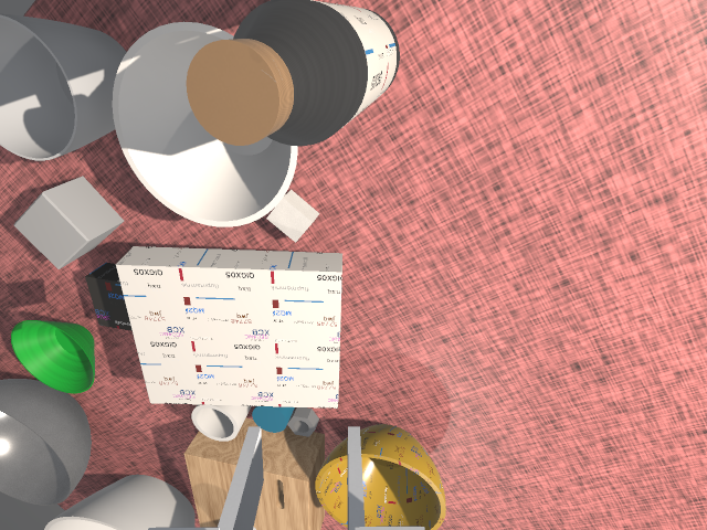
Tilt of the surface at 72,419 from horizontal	62°
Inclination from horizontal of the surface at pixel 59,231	0°
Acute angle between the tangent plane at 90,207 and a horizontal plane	90°
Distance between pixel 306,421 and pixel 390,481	11 centimeters
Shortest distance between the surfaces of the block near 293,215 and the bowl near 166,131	2 centimeters
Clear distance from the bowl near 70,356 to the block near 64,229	8 centimeters
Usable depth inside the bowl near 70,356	3 centimeters
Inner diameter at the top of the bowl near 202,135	11 centimeters
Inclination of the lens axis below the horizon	59°
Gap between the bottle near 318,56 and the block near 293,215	8 centimeters
